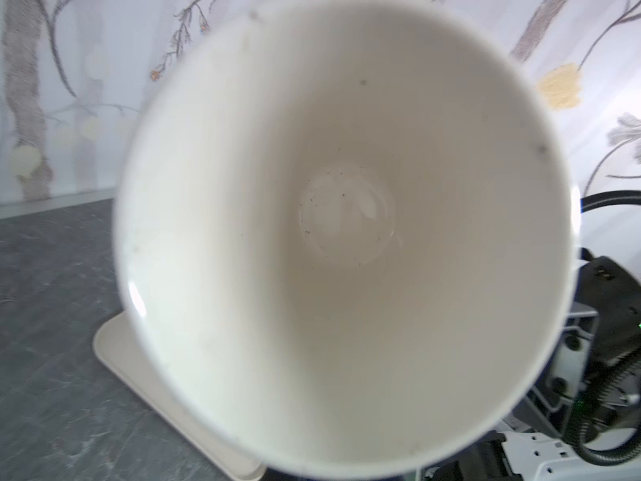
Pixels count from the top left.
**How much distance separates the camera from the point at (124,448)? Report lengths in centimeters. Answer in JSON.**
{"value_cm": 30.2}

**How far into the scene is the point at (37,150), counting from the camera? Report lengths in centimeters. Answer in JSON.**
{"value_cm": 42.8}

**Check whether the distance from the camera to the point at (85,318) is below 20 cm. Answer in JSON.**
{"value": false}

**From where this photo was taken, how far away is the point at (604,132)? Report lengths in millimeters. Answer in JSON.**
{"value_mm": 444}

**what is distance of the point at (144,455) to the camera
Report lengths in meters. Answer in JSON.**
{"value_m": 0.306}

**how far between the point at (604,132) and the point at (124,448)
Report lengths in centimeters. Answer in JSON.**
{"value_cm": 82.4}

